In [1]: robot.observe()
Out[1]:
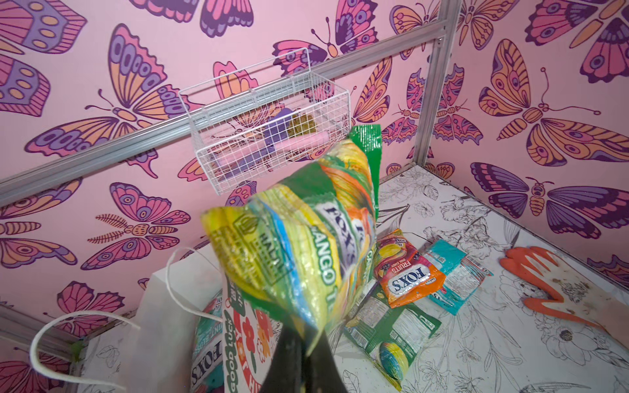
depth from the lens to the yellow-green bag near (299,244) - 0.077 m
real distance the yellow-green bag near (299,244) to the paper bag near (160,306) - 0.385 m
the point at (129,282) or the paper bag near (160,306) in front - the paper bag near (160,306)
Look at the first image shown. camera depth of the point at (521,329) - 0.431 m
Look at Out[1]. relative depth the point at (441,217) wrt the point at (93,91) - 0.269 m
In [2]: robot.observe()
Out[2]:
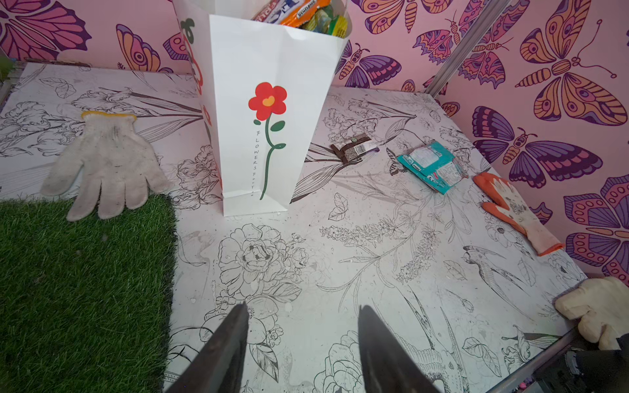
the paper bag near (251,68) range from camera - 0.193 m
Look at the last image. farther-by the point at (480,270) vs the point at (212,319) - 0.157 m
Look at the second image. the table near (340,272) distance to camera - 0.366 m
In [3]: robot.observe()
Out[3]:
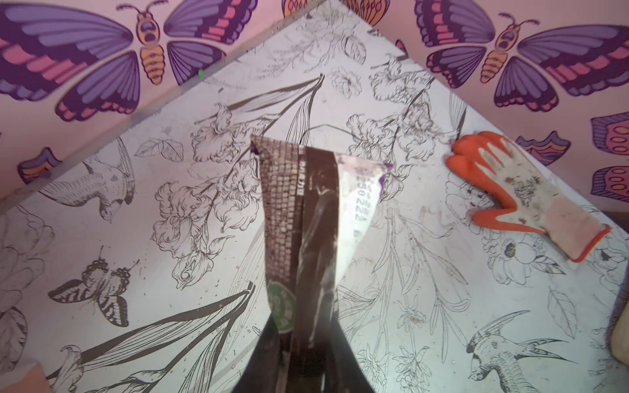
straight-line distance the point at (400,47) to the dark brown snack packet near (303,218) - 0.557 m
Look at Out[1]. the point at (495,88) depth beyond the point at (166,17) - 0.190 m
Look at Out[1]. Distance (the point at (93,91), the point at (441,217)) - 0.837 m
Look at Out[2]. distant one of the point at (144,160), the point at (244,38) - the point at (144,160)
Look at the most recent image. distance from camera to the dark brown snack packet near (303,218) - 0.075 m
